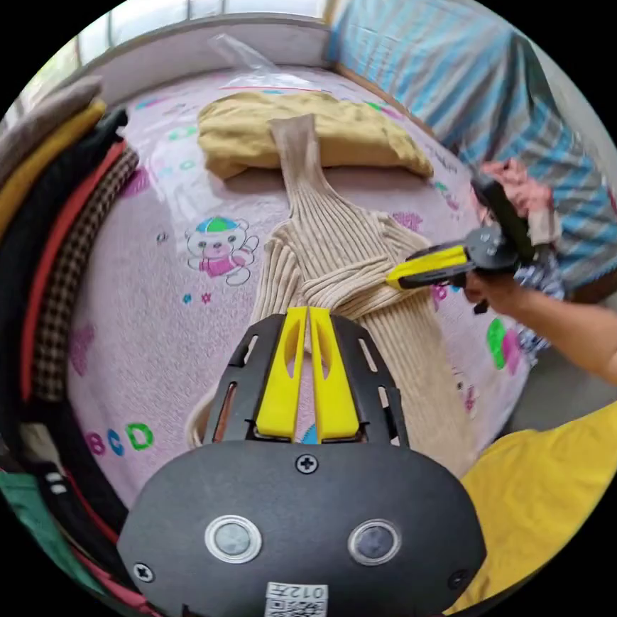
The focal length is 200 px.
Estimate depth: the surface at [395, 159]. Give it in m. 0.413m.
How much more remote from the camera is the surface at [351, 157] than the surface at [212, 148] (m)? 0.100m.
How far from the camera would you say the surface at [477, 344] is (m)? 0.380m.
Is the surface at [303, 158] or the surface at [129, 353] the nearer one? The surface at [129, 353].
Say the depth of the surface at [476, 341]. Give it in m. 0.381m.
